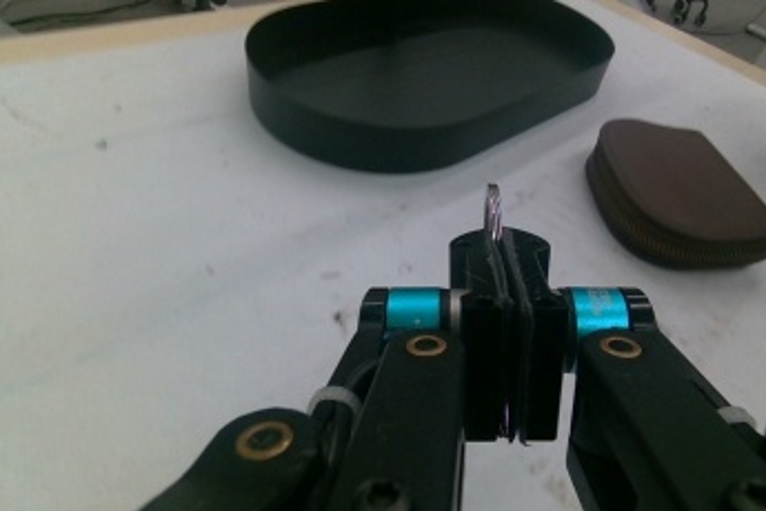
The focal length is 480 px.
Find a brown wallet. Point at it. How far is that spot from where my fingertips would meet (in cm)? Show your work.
Where the fingertips would meet: pixel (494, 298), depth ≈ 11.4 cm
Brown wallet: pixel (687, 216), depth ≈ 23.9 cm
Ahead = object depth − fingertip depth = 23.9 − 11.4 = 12.5 cm
Right of the fingertips ≈ 10.7 cm
Down from the fingertips ≈ -3.2 cm
Total distance = √(ahead² + right² + down²) = √(12.5² + 10.7² + (-3.2)²) = 16.8 cm
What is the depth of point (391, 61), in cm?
35.3
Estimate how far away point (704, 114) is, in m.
0.40
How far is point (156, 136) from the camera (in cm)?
24.7
